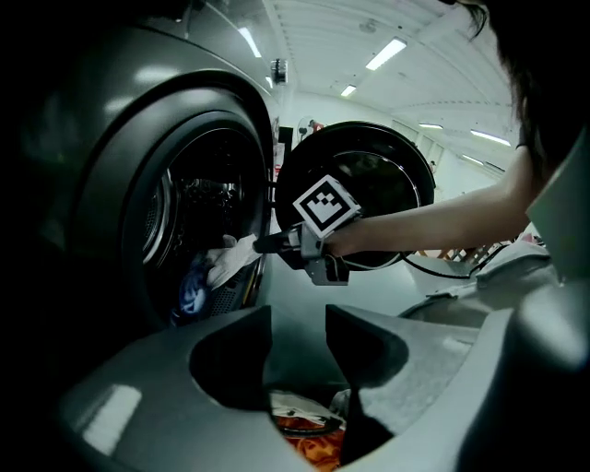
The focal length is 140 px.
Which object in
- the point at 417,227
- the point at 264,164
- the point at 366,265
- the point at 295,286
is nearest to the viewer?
the point at 417,227

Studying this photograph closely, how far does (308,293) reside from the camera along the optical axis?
68.9cm

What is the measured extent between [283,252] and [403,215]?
20.0cm

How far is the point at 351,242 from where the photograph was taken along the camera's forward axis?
208 mm

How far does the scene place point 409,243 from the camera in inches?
7.17

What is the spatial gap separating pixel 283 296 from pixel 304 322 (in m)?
0.161

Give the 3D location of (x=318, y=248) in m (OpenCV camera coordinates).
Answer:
(0.030, 0.014, 0.194)

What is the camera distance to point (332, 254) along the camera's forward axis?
0.224m

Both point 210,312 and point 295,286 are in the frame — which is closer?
point 210,312

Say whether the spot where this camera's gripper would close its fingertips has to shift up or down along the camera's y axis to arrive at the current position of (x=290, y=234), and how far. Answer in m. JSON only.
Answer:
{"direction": "up", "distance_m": 0.059}

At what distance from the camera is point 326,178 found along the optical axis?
0.177m

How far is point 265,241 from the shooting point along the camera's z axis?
231mm

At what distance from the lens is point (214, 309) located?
0.262 m

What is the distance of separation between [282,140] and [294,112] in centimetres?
274.4

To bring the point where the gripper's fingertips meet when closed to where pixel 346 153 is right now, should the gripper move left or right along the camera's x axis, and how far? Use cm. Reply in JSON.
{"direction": "right", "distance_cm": 10.5}

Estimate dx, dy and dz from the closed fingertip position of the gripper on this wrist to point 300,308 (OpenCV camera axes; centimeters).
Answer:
(1.0, 28.0, 51.0)

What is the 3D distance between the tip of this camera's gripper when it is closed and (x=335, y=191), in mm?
138

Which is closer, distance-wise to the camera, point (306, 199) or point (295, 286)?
point (306, 199)

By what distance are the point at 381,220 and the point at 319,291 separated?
0.601 m

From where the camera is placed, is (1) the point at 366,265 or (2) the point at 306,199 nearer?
(2) the point at 306,199

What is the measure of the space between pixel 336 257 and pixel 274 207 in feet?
0.953

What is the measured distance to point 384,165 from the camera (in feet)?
0.864

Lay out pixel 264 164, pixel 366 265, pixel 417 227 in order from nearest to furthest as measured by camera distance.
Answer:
1. pixel 417 227
2. pixel 264 164
3. pixel 366 265

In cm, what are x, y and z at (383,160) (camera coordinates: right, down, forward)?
(19.3, -17.4, 25.9)

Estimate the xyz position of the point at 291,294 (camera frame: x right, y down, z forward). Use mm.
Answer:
(-27, 284, 672)

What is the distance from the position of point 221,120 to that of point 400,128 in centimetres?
700.0

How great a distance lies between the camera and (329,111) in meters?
3.716
